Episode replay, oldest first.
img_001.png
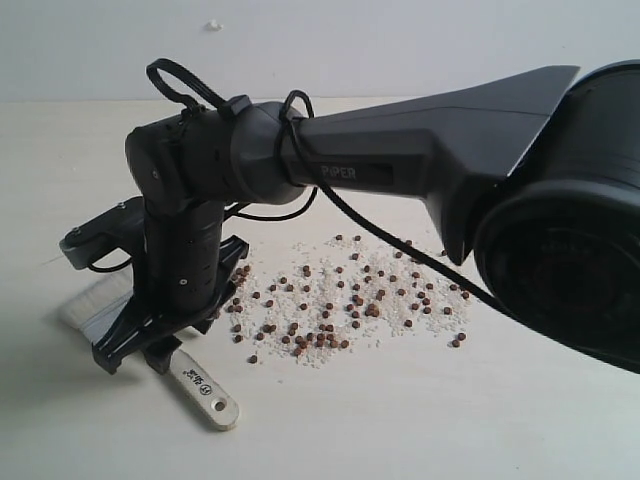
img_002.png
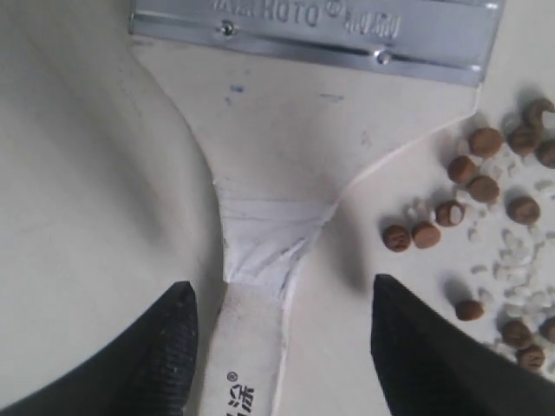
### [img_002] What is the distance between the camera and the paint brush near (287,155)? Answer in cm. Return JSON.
{"result_cm": 11.7}

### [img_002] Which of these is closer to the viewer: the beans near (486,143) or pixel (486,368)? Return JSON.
{"result": "pixel (486,368)"}

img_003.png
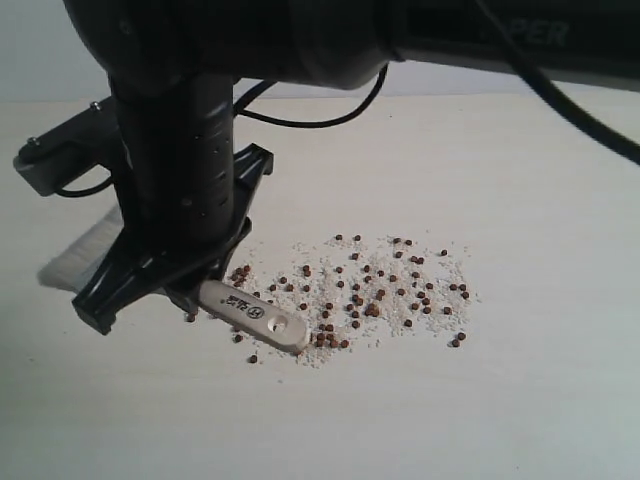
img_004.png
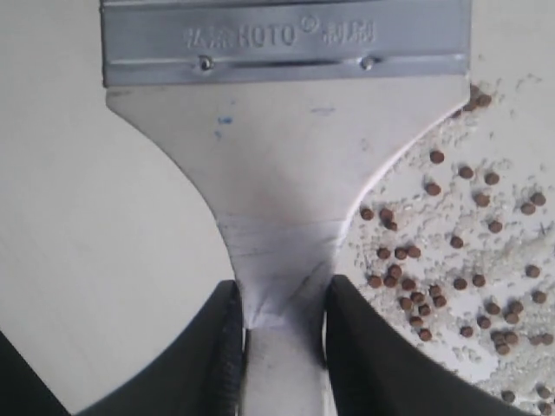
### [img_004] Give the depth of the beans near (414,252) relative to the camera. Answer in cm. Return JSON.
{"result_cm": 26.1}

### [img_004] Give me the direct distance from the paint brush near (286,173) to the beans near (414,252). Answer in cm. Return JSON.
{"result_cm": 18.0}

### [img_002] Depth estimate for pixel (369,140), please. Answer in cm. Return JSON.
{"result_cm": 11.3}

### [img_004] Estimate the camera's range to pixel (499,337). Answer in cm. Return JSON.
{"result_cm": 27.0}

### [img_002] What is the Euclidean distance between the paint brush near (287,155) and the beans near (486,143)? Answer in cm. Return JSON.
{"result_cm": 5.4}

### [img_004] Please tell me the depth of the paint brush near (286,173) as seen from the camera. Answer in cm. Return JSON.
{"result_cm": 10.6}

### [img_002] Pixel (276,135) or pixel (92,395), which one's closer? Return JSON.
{"result": "pixel (92,395)"}

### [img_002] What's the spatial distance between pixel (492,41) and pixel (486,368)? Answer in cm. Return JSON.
{"result_cm": 7.7}

